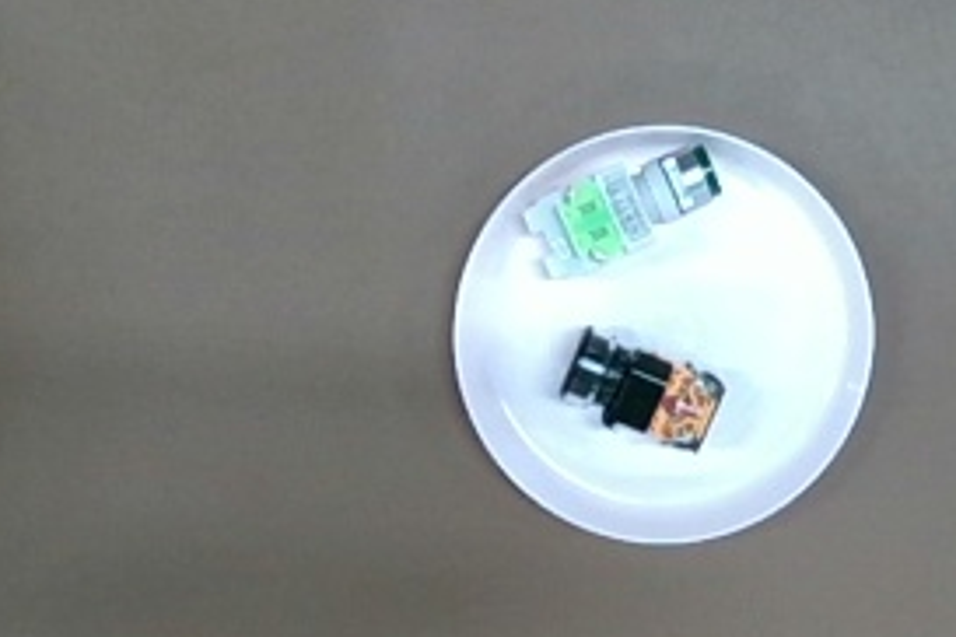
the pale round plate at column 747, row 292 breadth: 7.3 inches
